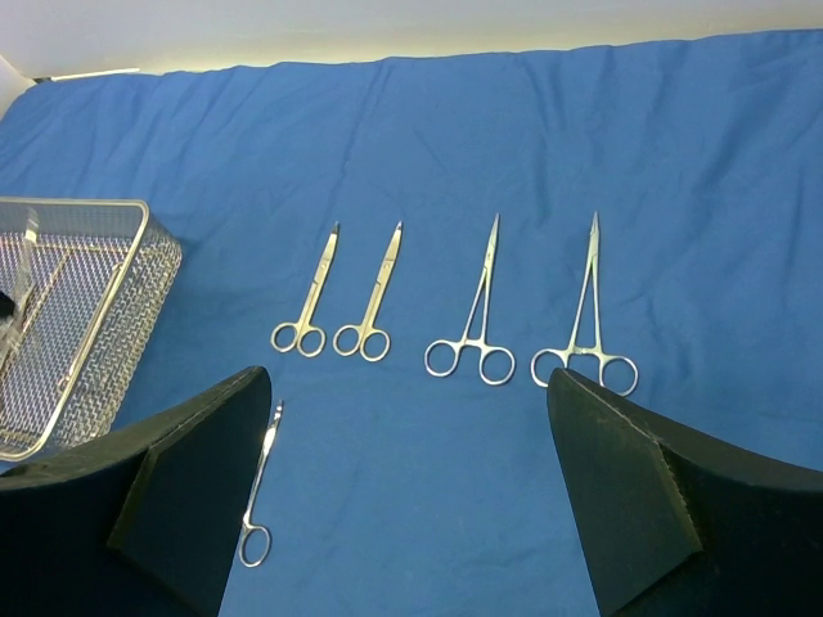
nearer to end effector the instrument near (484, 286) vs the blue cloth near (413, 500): The blue cloth
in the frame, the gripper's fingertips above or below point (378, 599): Above
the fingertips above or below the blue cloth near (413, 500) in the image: Above
